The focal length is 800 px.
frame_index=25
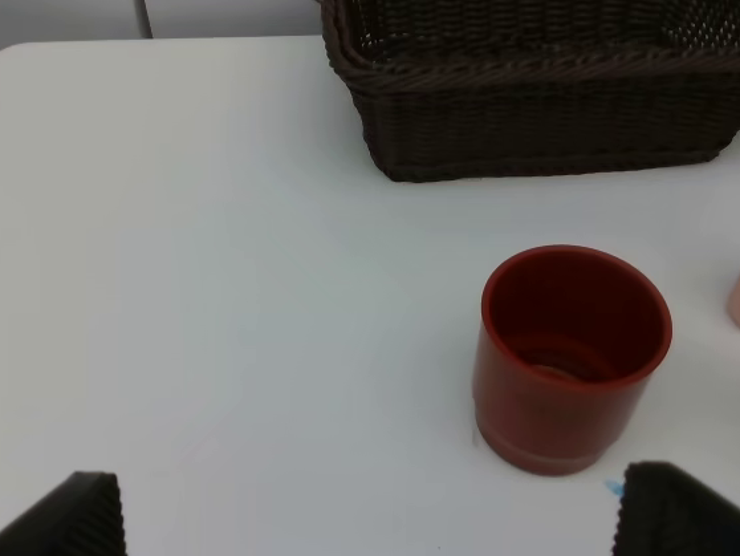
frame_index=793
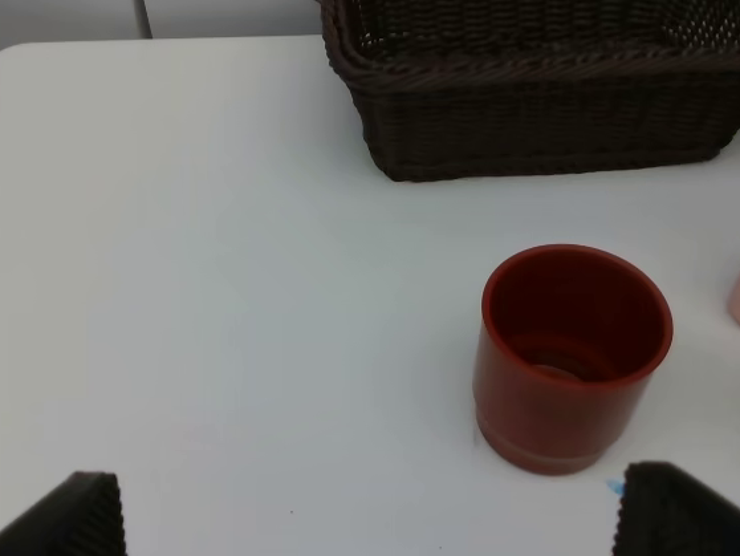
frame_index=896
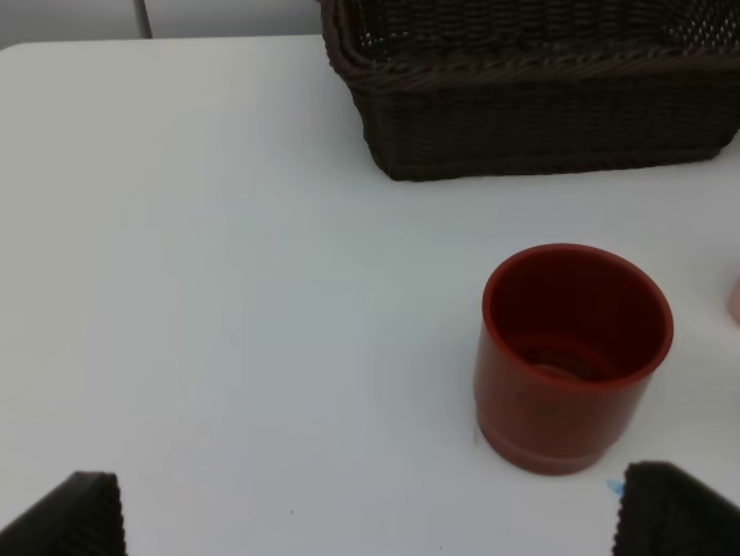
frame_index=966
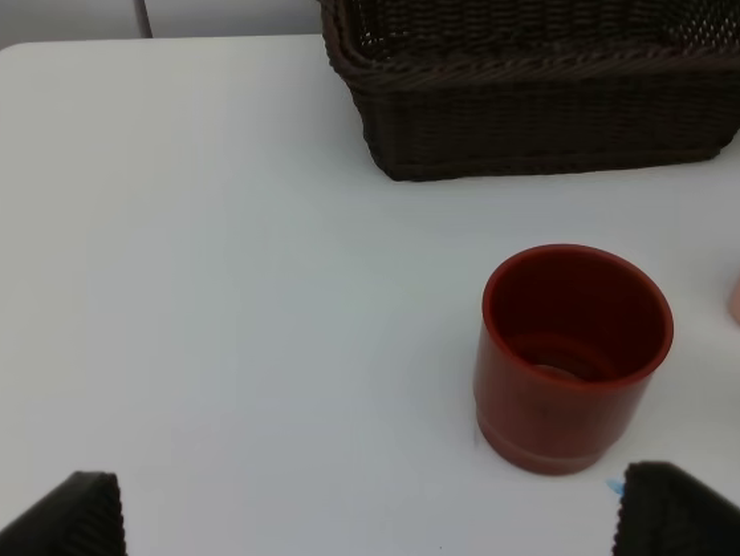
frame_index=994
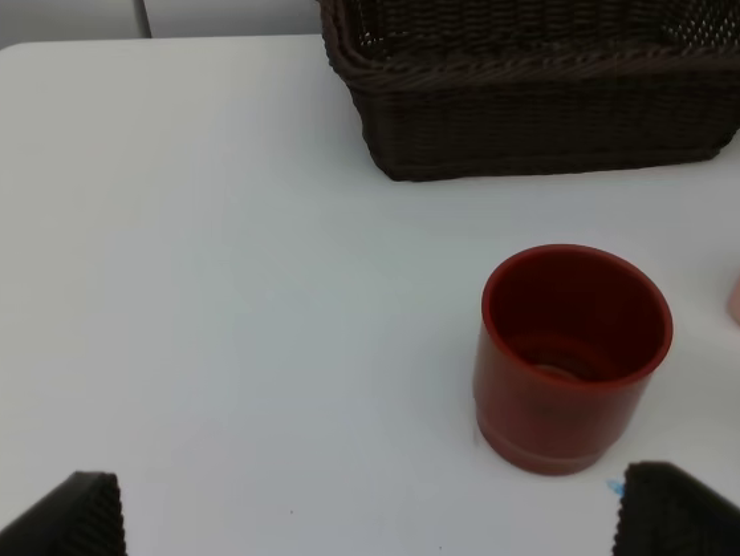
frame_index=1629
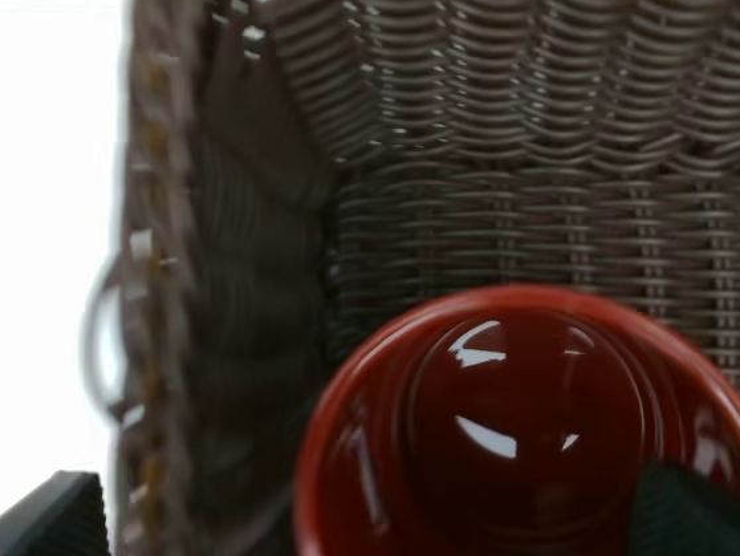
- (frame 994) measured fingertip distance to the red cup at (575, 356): 13.4 inches.
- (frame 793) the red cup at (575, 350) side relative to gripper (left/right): Right.
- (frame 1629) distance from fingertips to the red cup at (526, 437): 4.1 inches.
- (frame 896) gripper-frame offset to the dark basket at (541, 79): 4.5 inches right, 0.2 inches up and 15.3 inches forward.
